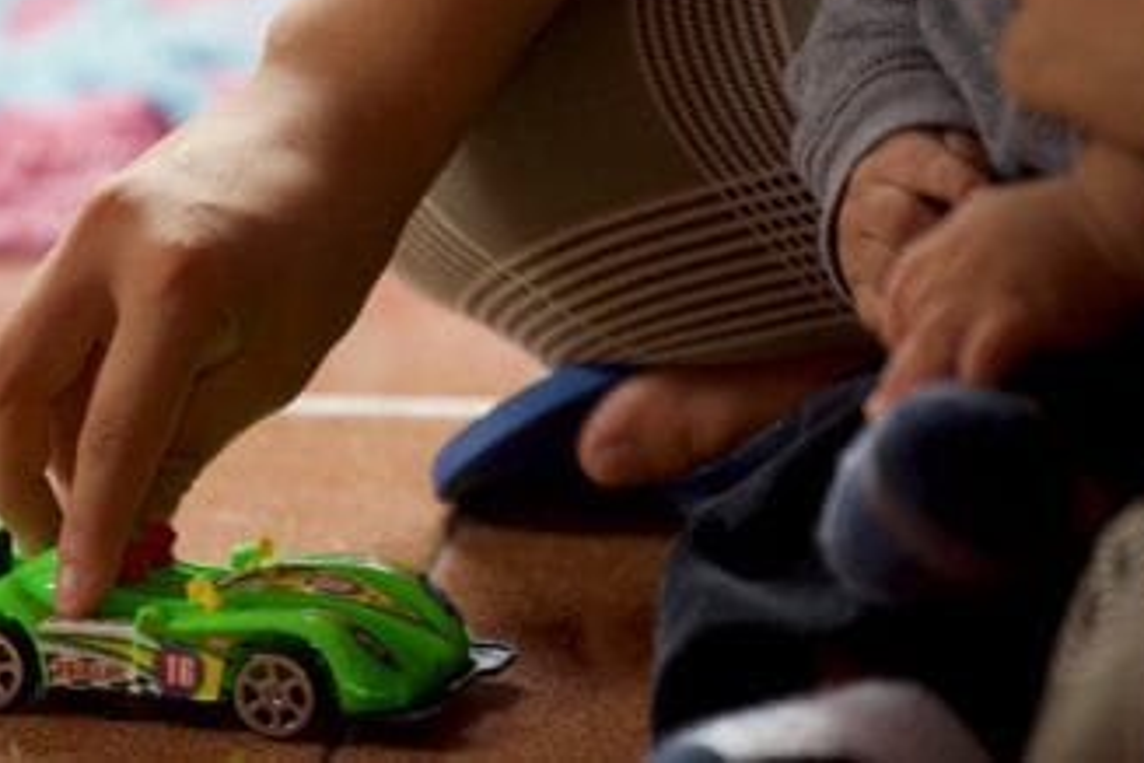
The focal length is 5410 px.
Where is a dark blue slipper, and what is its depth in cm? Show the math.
Location: (551, 453)
Edges: (435, 456), (771, 453)
Size in the image = √((771 - 435)² + (456 - 453)²) = 336 px
Physical size ≈ 10.0 cm
Distance = focal length · physical size / size in the image = 5410 · 10.0 / 336 = 161.0 cm
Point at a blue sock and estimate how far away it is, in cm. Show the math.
Location: (949, 495)
Edges: (820, 540), (1065, 456)
Size in the image = √((1065 - 820)² + (540 - 456)²) = 259 px
Physical size ≈ 5.9 cm
Distance = focal length · physical size / size in the image = 5410 · 5.9 / 259 = 123.2 cm
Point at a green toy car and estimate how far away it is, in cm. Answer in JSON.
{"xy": [180, 628], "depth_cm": 145.1}
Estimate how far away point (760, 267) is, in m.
1.575
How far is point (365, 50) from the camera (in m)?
1.519
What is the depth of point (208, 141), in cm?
148.5
